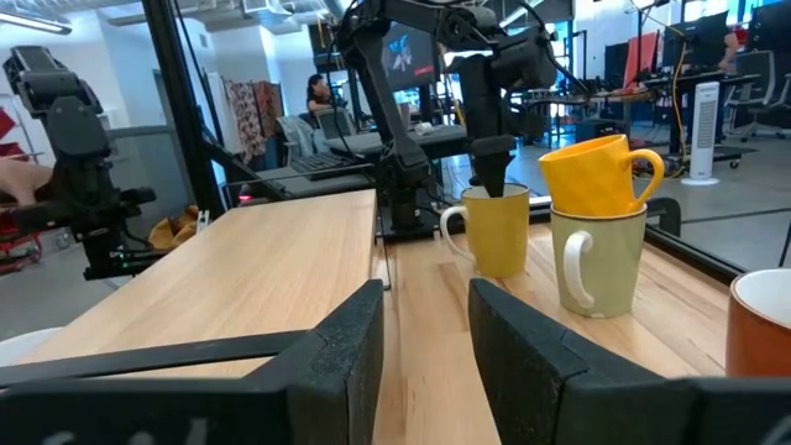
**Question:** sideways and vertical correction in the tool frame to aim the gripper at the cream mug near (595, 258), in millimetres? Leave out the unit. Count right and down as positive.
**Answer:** [200, 124]

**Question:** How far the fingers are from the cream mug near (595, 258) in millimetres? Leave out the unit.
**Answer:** 367

